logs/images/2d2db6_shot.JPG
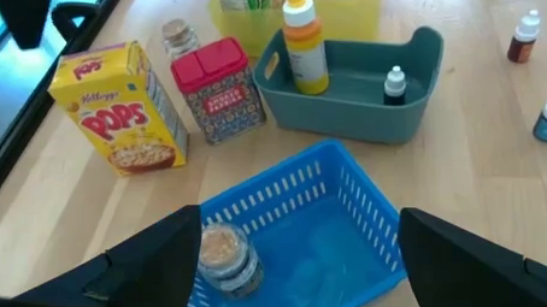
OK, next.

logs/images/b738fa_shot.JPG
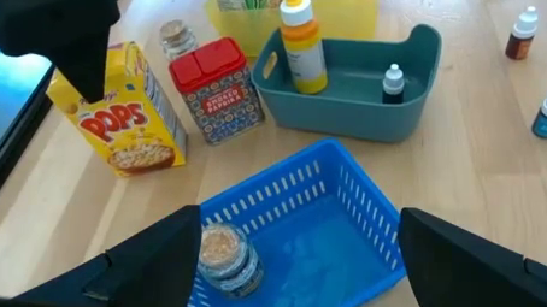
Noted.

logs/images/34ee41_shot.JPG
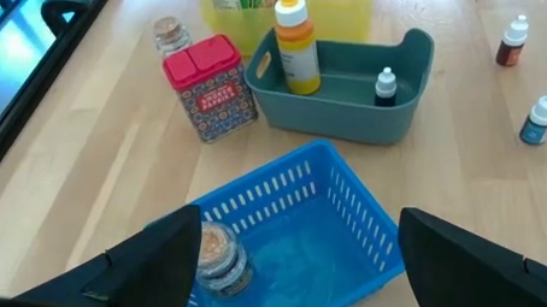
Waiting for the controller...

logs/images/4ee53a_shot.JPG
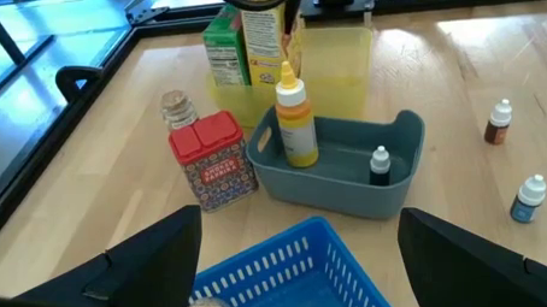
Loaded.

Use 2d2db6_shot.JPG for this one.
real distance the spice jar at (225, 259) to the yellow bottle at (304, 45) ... 204 mm
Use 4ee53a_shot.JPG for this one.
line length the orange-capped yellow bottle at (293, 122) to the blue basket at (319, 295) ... 159 mm
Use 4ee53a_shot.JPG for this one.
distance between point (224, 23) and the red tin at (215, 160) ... 164 mm
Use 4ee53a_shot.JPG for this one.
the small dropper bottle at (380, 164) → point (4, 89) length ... 2878 mm
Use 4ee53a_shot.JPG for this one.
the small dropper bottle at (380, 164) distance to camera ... 360 mm
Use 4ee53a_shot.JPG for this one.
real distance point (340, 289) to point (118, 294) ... 267 mm
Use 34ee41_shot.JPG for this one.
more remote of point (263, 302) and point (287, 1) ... point (287, 1)
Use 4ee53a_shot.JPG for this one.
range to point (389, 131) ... 392 mm
